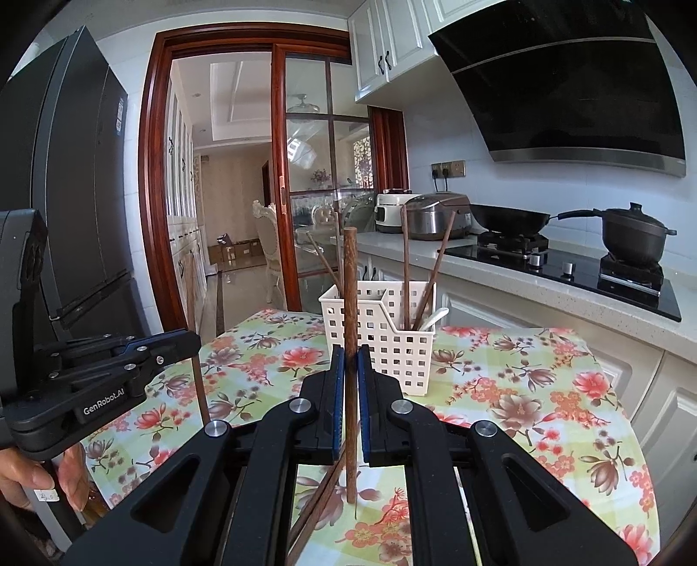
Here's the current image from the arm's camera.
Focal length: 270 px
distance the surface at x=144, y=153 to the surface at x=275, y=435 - 1.535m
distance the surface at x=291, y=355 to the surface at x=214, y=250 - 5.524m
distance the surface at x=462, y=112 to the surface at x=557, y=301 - 1.207m
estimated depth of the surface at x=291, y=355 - 0.497m
